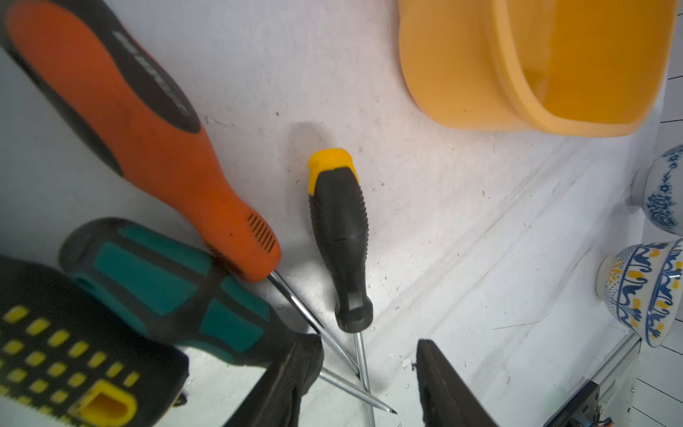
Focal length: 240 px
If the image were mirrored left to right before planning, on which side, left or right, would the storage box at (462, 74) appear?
left

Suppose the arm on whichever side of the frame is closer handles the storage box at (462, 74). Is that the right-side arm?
yes

